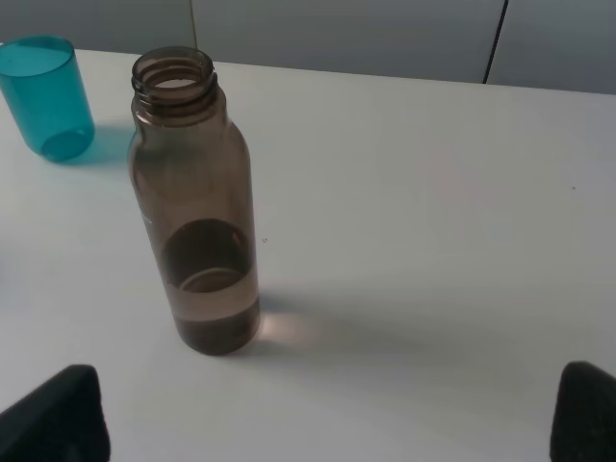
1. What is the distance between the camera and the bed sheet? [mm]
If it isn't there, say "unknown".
unknown
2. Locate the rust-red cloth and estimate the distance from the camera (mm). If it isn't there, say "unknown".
unknown
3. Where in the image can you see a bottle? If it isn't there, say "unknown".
column 198, row 221
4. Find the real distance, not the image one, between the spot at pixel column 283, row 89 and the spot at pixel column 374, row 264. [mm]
267
